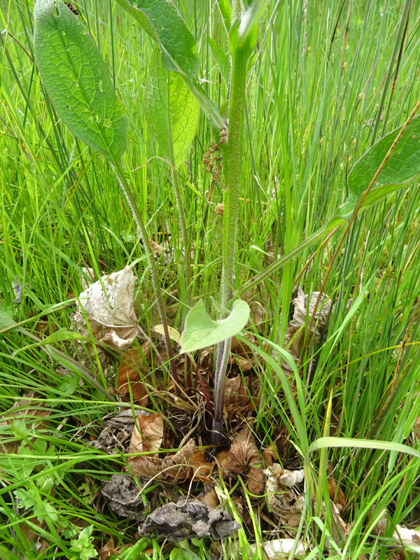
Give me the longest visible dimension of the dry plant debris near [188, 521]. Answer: around 2.9 inches
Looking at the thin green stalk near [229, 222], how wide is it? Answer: around 0.4 inches
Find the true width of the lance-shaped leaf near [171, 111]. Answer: around 1.7 inches
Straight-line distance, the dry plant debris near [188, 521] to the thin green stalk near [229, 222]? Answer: around 9.4 inches
